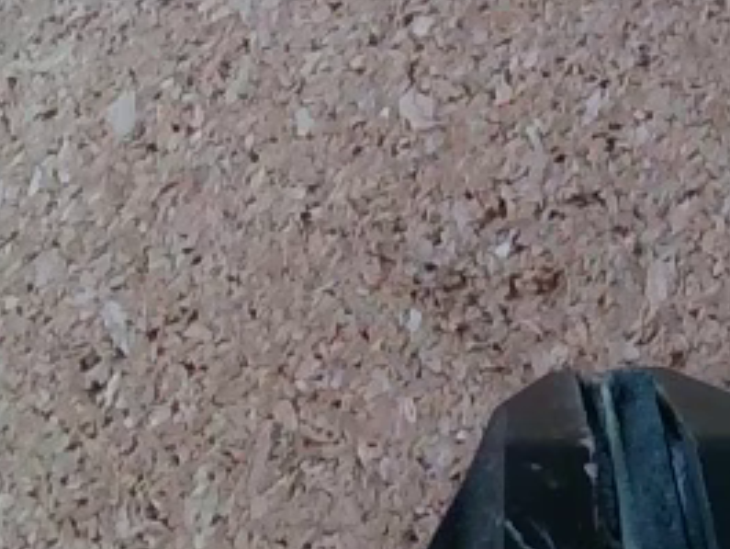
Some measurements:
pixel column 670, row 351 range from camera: 0.10 meters
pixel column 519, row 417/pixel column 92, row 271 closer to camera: Pixel column 519, row 417
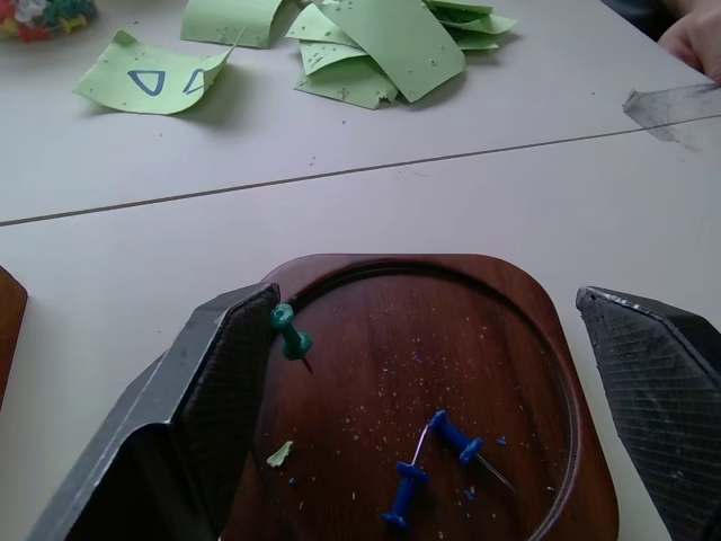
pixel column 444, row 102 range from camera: 0.23 meters
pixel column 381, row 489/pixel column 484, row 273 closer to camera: Pixel column 381, row 489
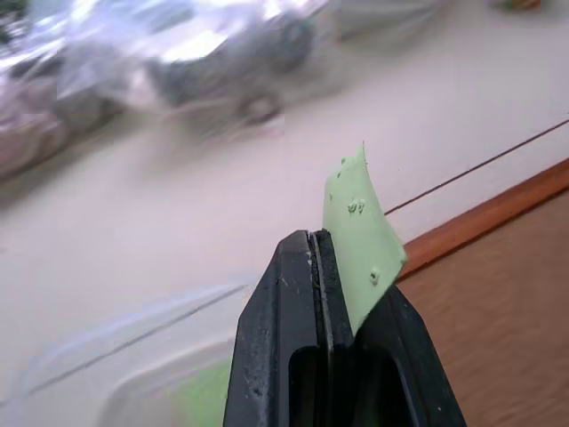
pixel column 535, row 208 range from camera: 0.23 meters
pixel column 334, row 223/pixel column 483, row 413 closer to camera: Pixel column 334, row 223
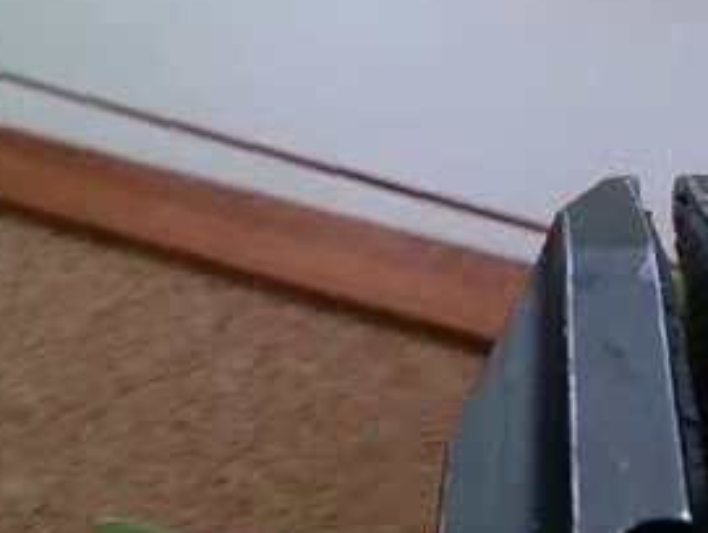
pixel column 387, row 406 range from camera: 0.17 meters
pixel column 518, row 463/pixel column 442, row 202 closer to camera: Pixel column 518, row 463
